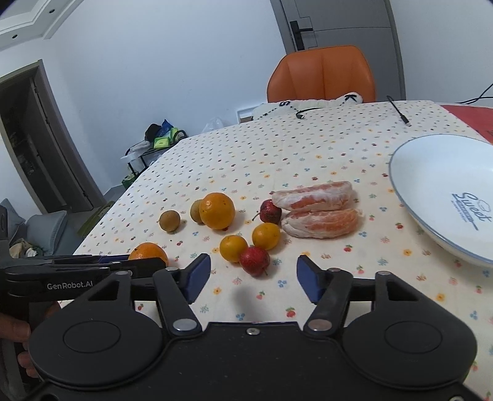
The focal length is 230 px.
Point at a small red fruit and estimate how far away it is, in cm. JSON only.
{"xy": [254, 259], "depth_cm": 17.9}
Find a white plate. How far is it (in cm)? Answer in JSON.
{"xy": [440, 176], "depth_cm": 19.8}
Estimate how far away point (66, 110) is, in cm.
192.2
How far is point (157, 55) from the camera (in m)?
1.527
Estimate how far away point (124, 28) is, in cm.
135.9
